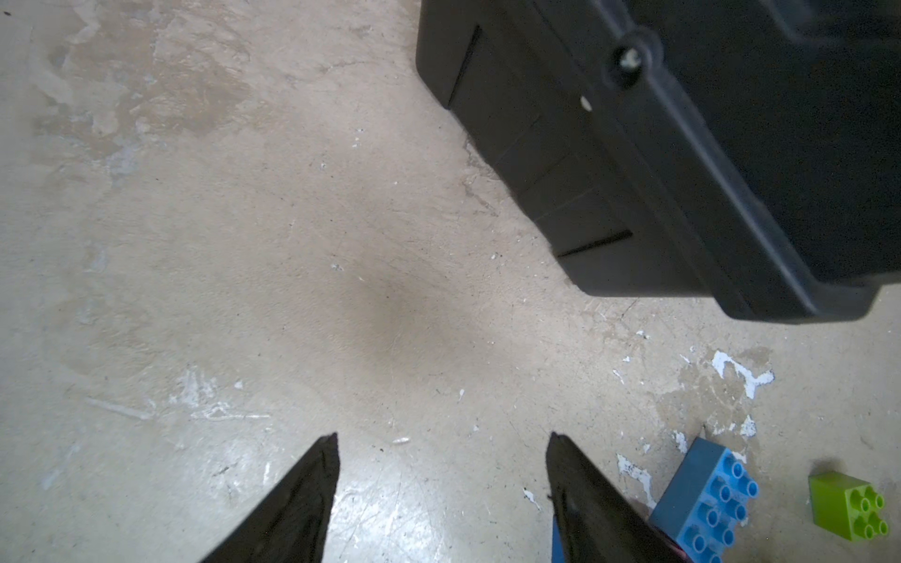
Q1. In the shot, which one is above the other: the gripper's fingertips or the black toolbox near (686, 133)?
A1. the black toolbox near (686, 133)

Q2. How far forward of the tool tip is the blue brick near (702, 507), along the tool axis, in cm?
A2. 4.7 centimeters

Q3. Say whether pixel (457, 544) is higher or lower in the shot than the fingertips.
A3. lower

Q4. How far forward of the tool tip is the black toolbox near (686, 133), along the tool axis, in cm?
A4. 3.4 centimeters

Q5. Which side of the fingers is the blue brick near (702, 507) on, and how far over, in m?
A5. 0.151 meters to the right

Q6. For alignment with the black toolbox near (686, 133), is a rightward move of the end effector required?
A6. yes

